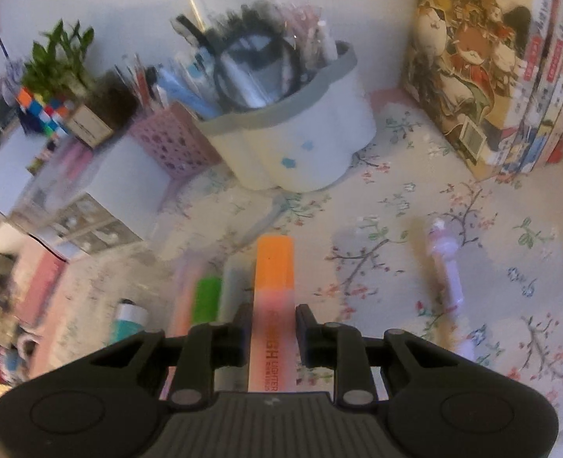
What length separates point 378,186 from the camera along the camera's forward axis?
0.222 m

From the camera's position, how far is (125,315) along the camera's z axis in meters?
0.217

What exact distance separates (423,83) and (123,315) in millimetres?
351

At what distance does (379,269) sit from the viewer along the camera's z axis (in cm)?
18.2

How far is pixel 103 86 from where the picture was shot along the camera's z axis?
0.277m

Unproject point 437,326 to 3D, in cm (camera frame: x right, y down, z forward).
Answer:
(9.0, 5.5, 14.5)

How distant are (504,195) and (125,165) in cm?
37.4

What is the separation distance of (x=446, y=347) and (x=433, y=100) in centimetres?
21.2

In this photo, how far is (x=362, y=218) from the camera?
211mm

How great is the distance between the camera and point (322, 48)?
0.578ft

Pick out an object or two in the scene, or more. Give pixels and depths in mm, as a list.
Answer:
- orange highlighter [272,284]: 144 mm

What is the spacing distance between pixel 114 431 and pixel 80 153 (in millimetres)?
386

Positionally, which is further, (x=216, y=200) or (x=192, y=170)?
(x=192, y=170)

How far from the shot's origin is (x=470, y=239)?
16.4 cm

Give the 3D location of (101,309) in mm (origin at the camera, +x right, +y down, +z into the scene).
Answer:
(-209, 92, 284)

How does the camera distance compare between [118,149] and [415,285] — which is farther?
[118,149]

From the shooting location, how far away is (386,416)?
0.048 metres

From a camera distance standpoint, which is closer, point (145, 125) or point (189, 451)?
point (189, 451)
